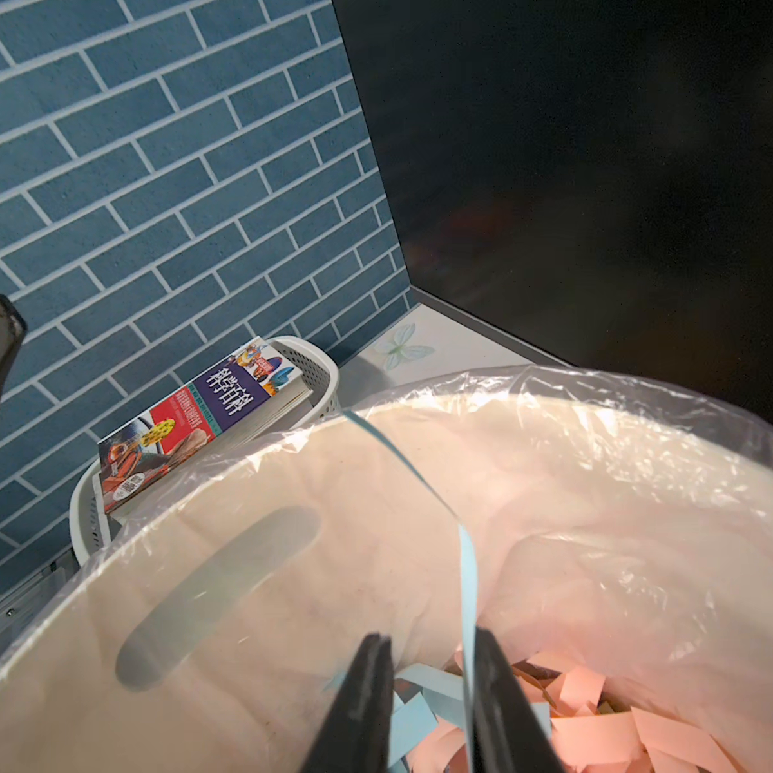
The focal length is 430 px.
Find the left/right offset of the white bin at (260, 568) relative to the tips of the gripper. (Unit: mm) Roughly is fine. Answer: Left: 68 millimetres
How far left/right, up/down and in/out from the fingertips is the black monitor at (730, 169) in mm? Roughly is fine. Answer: Right: 119 millimetres, up: 87 millimetres, forward: 123 millimetres
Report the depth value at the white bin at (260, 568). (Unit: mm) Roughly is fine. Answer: Roughly 188 millimetres
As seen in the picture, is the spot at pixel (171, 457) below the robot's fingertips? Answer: No
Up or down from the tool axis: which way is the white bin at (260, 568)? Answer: Down
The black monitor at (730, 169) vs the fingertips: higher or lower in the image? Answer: Higher
